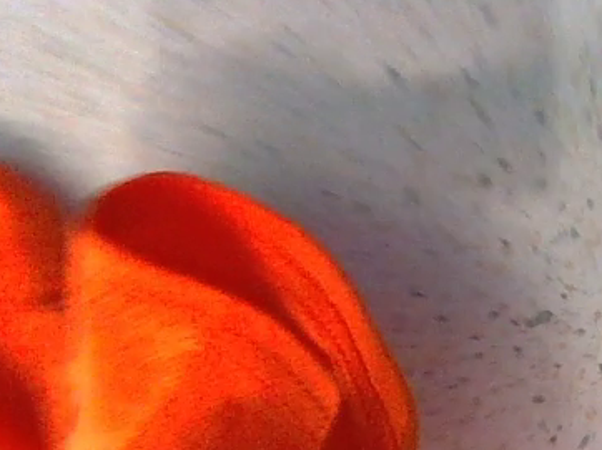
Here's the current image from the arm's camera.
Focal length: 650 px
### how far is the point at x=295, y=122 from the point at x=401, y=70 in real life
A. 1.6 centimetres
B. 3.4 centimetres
B

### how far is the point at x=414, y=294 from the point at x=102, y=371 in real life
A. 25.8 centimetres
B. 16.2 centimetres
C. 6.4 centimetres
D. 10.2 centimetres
D

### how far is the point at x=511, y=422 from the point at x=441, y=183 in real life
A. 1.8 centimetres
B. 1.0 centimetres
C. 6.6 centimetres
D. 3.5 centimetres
C

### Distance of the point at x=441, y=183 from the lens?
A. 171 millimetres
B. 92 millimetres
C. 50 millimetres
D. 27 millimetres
A

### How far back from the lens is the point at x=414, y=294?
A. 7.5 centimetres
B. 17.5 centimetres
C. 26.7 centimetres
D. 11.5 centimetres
B

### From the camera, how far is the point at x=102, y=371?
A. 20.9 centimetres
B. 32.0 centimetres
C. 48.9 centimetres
A

